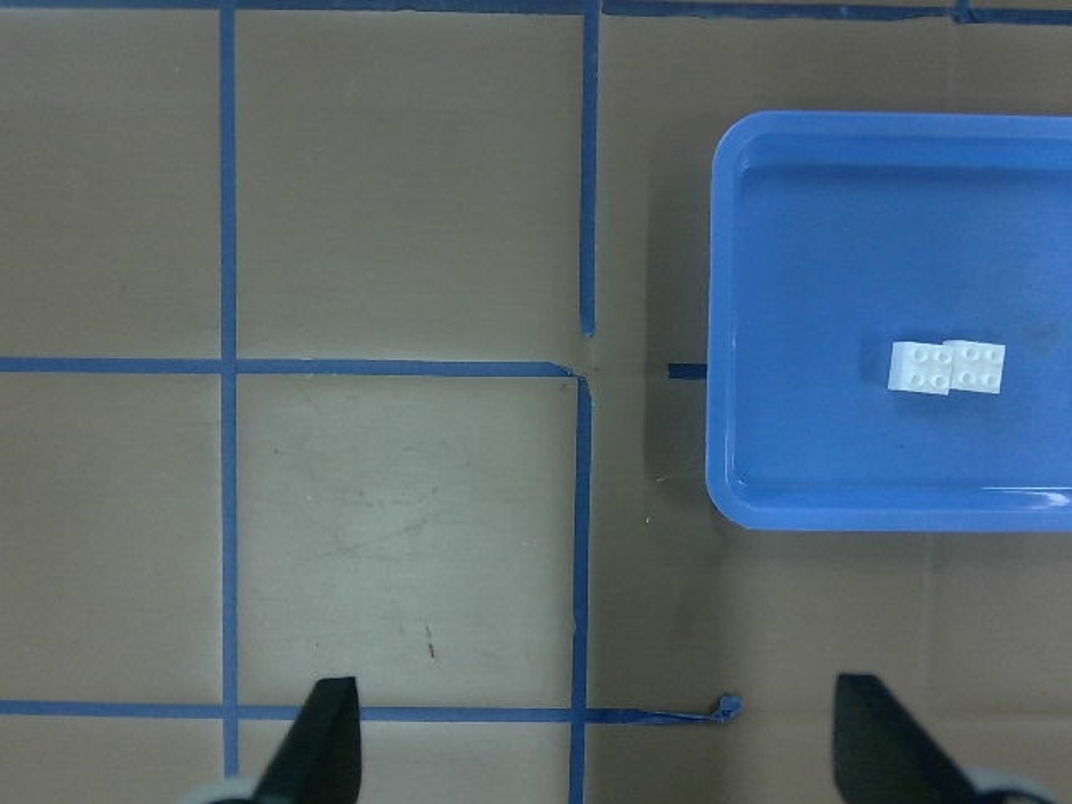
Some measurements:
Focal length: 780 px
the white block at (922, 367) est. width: 37 mm
